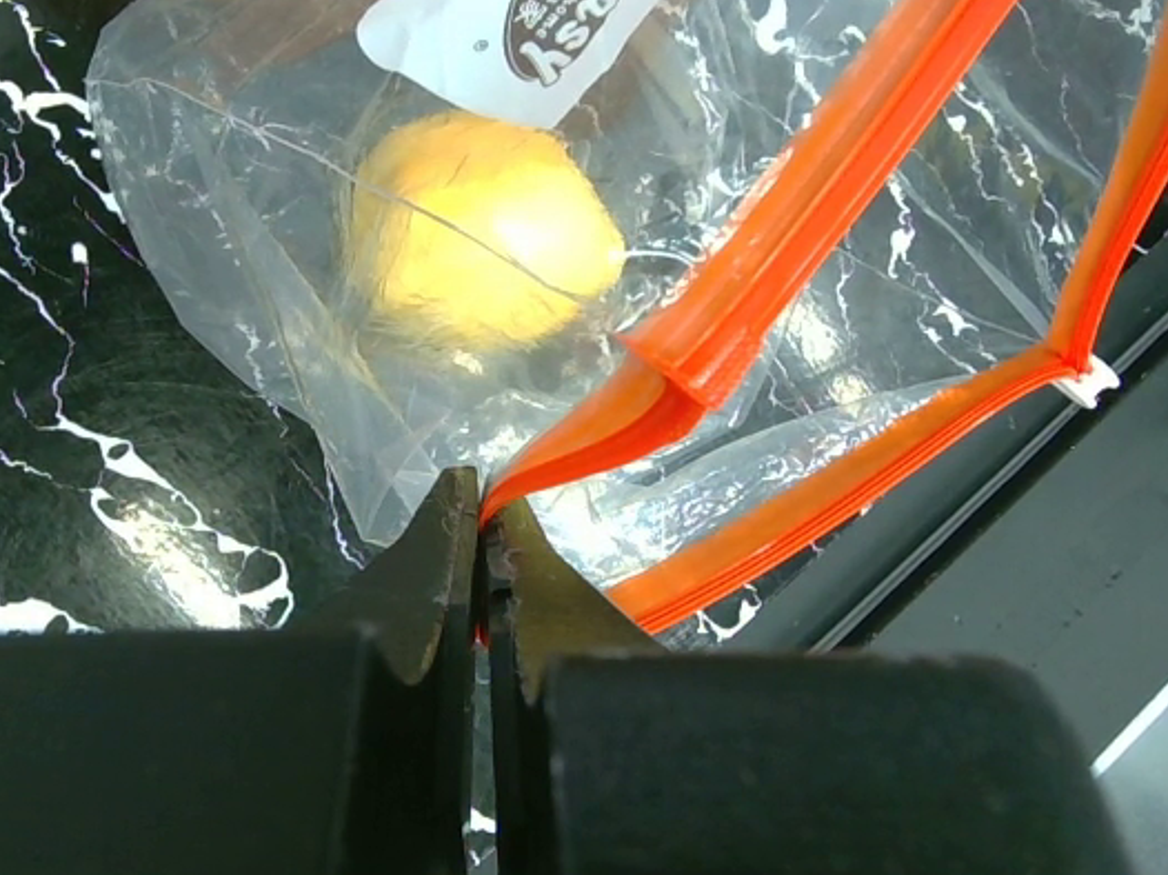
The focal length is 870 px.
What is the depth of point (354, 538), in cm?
30.4
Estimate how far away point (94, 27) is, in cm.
27.9
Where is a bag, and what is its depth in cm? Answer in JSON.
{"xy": [756, 280], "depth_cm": 10.0}
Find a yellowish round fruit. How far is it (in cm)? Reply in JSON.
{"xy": [480, 236], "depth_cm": 25.9}
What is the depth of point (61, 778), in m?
0.031
